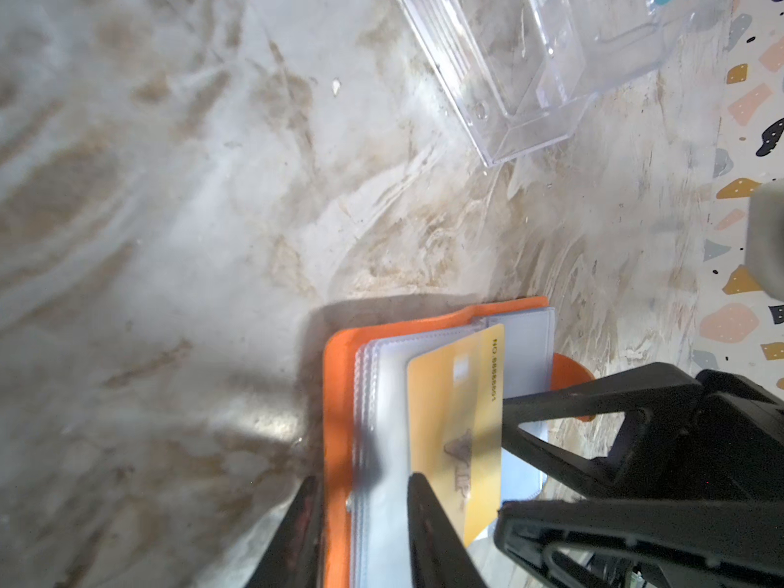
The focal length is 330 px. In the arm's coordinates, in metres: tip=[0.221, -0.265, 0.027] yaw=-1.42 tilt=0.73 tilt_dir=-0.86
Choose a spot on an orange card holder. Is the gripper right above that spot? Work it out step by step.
Orange card holder: at (337, 407)
Where the gripper would land: (345, 486)
Error right in the image ~ -0.001 m
Error up in the image ~ 0.023 m
Image right, in the arm's axes = (cos(yaw), sin(yaw)) = (cos(-1.42), sin(-1.42)) = (0.150, -0.989)
Image up, in the arm's axes = (-sin(yaw), cos(yaw)) = (0.989, 0.150)
Move = error right * image right + error up * image up = -0.001 * (0.150, -0.989) + 0.023 * (0.989, 0.150) = (0.023, 0.004) m
New position = tip + move = (0.221, -0.265) + (0.023, 0.004) = (0.244, -0.261) m
Length of the move = sqrt(0.023**2 + 0.004**2) = 0.023 m
Lined up (within 0.02 m)? 0.023 >= 0.02, so no
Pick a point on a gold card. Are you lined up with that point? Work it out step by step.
Gold card: at (455, 407)
Where the gripper would land: (345, 486)
Error right in the image ~ 0.045 m
Error up in the image ~ 0.014 m
Image right, in the arm's axes = (cos(yaw), sin(yaw)) = (cos(-1.42), sin(-1.42)) = (0.150, -0.989)
Image up, in the arm's axes = (-sin(yaw), cos(yaw)) = (0.989, 0.150)
Move = error right * image right + error up * image up = 0.045 * (0.150, -0.989) + 0.014 * (0.989, 0.150) = (0.021, -0.042) m
New position = tip + move = (0.221, -0.265) + (0.021, -0.042) = (0.242, -0.307) m
Length of the move = sqrt(0.021**2 + (-0.042)**2) = 0.047 m
Lined up (within 0.02 m)? 0.047 >= 0.02, so no
